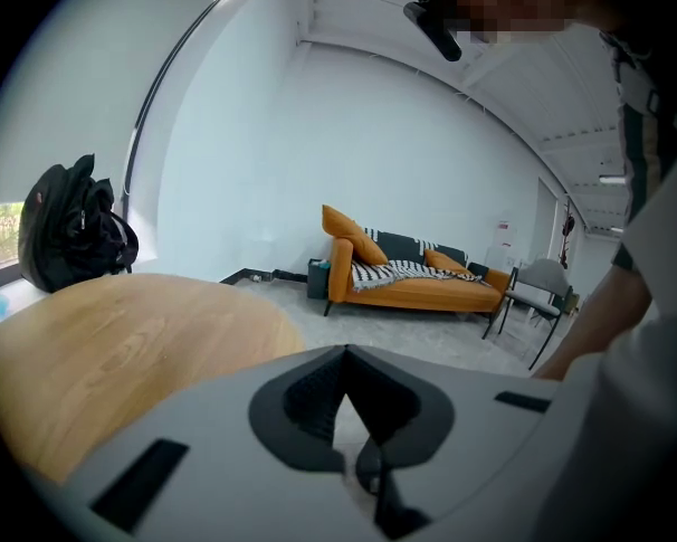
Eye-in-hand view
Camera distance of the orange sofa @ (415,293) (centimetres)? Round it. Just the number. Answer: 108
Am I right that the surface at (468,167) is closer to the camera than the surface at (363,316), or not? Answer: Nope
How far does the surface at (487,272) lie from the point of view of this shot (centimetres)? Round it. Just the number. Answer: 141
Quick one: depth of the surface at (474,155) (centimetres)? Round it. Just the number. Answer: 145
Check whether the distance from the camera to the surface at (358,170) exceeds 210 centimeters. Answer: Nope
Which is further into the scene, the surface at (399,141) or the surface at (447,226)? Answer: surface at (447,226)
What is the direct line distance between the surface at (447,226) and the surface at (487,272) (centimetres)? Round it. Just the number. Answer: 66
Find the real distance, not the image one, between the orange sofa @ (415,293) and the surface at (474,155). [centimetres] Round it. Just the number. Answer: 195
